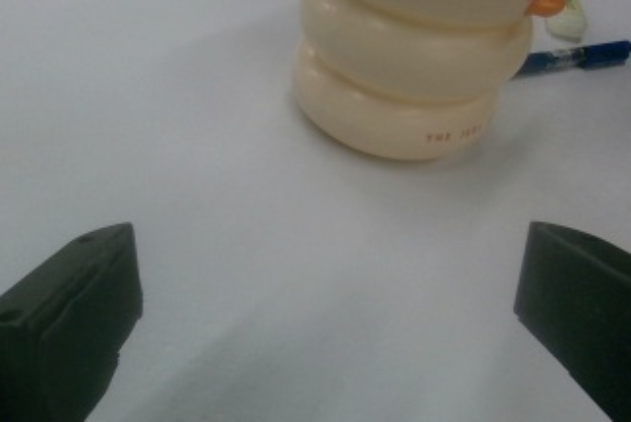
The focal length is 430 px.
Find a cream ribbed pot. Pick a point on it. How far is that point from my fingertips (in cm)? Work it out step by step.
Where the fingertips would meet: at (322, 242), depth ≈ 11.4 cm
Cream ribbed pot: at (404, 71), depth ≈ 16.4 cm
Ahead = object depth - fingertip depth = 16.4 - 11.4 = 5.0 cm
Right of the fingertips ≈ 3.6 cm
Down from the fingertips ≈ -6.2 cm
Distance = √(ahead² + right² + down²) = √(5.0² + 3.6² + (-6.2)²) = 8.7 cm
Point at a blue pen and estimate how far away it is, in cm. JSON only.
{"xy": [579, 59], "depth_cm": 28.4}
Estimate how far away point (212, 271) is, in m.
0.155
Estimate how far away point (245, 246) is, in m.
0.164
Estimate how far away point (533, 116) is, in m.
0.244
